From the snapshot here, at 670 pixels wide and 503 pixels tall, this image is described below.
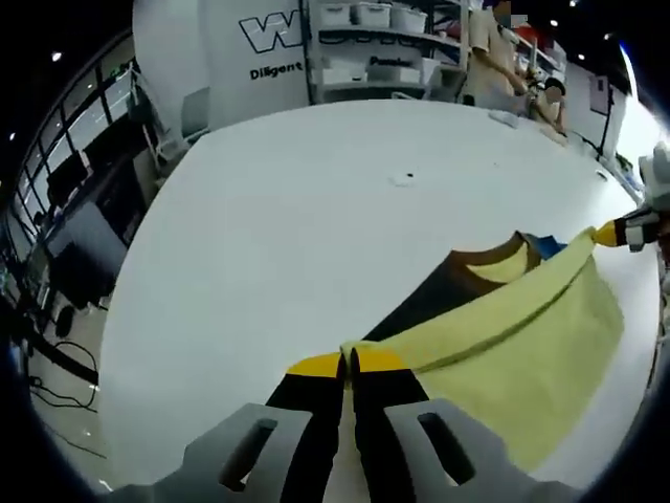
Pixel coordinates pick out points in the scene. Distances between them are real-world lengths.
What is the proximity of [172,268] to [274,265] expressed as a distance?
5.72 inches

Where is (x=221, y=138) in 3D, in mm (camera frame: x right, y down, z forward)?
(-357, -338, 537)

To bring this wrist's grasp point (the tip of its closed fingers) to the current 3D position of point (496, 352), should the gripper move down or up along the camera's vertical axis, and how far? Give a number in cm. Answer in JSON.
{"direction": "down", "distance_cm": 2.6}

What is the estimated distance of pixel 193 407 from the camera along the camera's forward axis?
120 mm

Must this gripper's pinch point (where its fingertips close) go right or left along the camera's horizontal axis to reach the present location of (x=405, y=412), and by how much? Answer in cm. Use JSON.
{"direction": "right", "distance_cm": 2.3}

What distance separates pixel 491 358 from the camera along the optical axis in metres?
0.123

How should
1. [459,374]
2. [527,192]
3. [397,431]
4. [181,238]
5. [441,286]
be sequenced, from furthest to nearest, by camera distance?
[527,192] → [181,238] → [441,286] → [459,374] → [397,431]

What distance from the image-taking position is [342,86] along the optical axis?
1.444 meters

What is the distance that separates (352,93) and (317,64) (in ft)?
2.049

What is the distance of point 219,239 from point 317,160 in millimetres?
208

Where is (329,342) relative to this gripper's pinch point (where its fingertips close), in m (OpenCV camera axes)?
(-0.006, 0.019, 0.037)

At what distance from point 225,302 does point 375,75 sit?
2657 mm

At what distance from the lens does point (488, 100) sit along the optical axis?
0.805 m

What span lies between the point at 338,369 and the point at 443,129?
59.2 centimetres

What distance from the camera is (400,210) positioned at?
25.6 centimetres

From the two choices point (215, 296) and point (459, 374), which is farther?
point (215, 296)

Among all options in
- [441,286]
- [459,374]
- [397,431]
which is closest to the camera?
[397,431]

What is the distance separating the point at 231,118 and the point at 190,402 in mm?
2437

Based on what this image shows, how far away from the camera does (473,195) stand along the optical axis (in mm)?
272

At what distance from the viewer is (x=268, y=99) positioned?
1.792 m

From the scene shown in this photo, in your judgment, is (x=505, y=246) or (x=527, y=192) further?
(x=527, y=192)

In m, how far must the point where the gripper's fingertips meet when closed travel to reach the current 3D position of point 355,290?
0.070

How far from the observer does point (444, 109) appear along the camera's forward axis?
2.119ft

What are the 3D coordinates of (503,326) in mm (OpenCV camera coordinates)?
(128, 59, 133)

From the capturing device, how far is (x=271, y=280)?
0.664 ft

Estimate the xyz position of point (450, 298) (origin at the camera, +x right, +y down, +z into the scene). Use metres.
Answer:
(0.095, 0.040, 0.171)

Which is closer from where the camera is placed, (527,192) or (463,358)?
(463,358)
